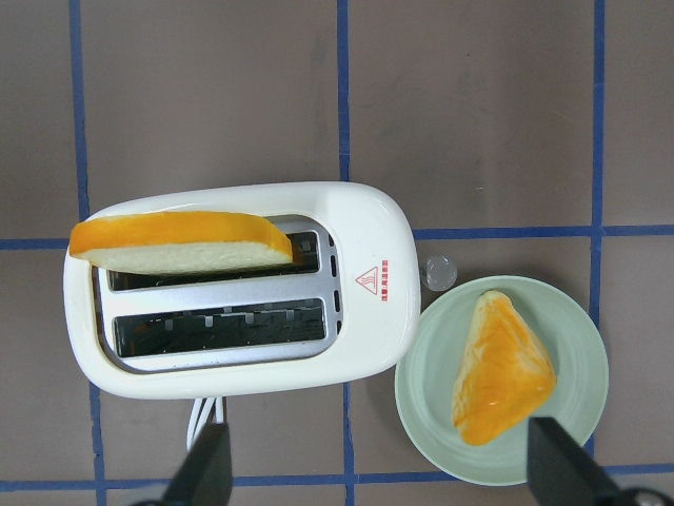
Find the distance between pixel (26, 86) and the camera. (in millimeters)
446
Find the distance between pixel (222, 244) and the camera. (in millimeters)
229
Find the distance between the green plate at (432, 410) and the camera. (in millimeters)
471
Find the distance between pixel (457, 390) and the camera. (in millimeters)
446
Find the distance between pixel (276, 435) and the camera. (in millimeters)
475
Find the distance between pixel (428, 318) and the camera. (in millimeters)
453
